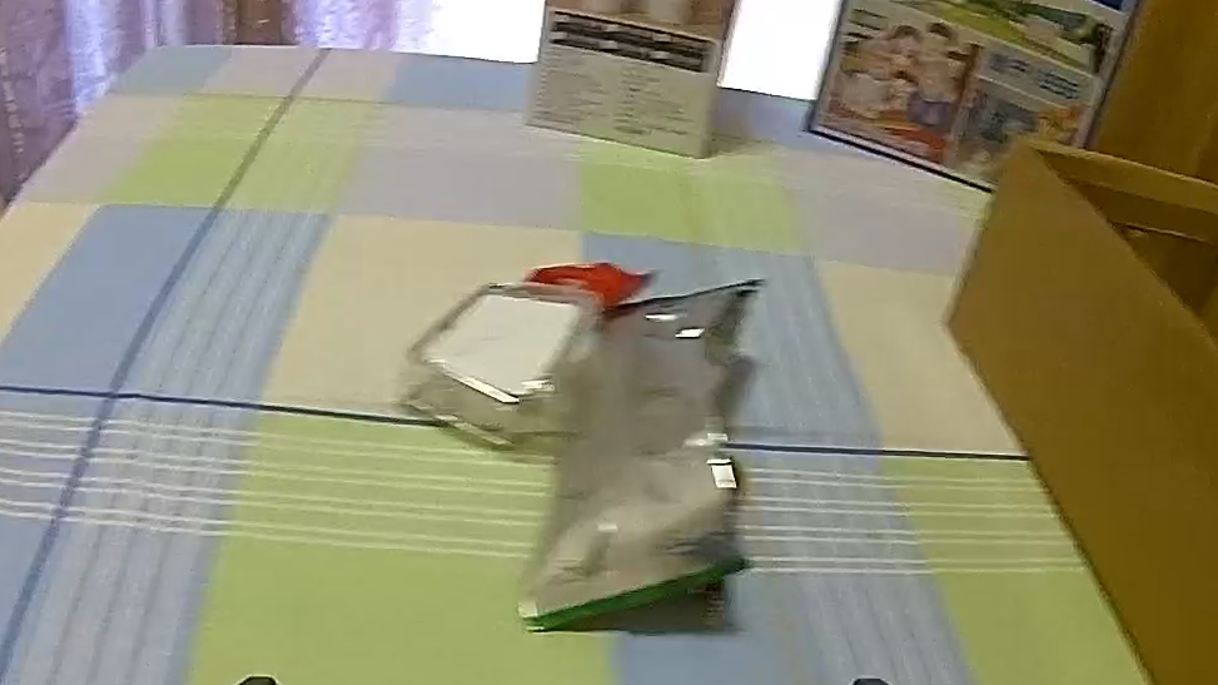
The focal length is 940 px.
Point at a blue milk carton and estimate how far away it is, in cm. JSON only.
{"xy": [987, 0], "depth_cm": 58.8}
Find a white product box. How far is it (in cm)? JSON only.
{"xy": [642, 6], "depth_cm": 56.6}
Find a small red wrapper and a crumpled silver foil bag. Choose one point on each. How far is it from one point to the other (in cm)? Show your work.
Small red wrapper: pixel (592, 279), depth ≈ 45.2 cm
Crumpled silver foil bag: pixel (642, 495), depth ≈ 32.8 cm
Gap across the image ≈ 10.2 cm
Depth gap = 45.2 − 32.8 = 12.4 cm
Distance = √(gap across the image² + depth gap²) = √(10.2² + 12.4²) = 16.1 cm
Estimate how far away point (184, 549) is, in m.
0.336
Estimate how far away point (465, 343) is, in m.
0.404
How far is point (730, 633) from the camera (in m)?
0.345
